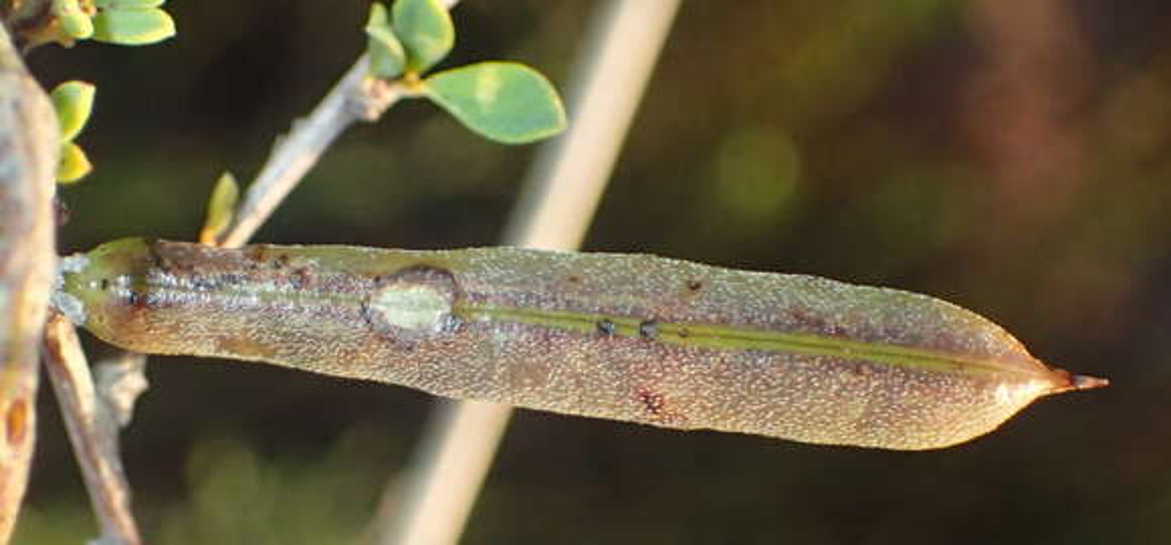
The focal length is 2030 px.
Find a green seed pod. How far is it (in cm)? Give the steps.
Position in the image: (582, 336)
Edge pixels: (65, 287), (1099, 384)
Size in pixels = sqrt((1099 - 65)^2 + (384 - 287)^2) = 1039 px
Actual size: about 3.9 cm
Distance from the camera = focal length * actual size / size in pixels = 2030 * 3.9 / 1039 = 7.6 cm
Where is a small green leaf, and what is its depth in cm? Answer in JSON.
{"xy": [499, 101], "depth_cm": 8.2}
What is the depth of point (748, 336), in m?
0.075
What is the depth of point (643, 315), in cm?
7.5
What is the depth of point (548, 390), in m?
0.076
